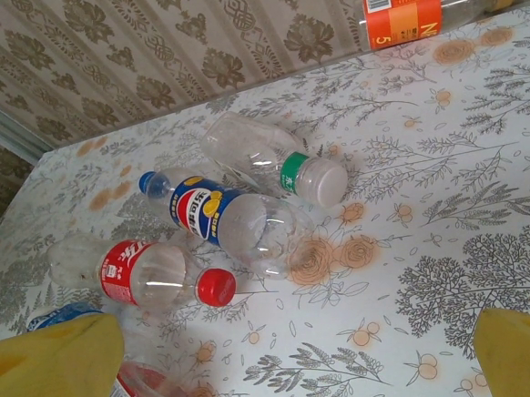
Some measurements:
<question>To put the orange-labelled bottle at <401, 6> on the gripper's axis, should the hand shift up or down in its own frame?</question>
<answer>Up.</answer>
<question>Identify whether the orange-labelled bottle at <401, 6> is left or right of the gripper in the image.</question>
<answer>Right.</answer>
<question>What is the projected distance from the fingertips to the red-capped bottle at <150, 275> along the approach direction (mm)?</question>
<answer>178 mm.</answer>
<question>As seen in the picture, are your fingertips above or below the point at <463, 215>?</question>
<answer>Below.</answer>
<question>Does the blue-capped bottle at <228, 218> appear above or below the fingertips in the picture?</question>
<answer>Above.</answer>
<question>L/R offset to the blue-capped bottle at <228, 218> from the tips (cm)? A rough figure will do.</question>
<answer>5 cm left.</answer>
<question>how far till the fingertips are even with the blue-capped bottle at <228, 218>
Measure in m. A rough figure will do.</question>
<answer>0.19 m.</answer>
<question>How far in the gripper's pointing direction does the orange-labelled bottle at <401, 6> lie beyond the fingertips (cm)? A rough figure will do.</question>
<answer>34 cm.</answer>
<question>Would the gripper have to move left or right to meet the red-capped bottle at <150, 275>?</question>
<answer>Left.</answer>
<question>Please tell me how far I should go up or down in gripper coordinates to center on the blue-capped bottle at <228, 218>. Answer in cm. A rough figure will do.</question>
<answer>7 cm down.</answer>
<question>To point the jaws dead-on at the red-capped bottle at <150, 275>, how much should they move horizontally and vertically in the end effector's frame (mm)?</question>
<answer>124 mm left; 122 mm down.</answer>
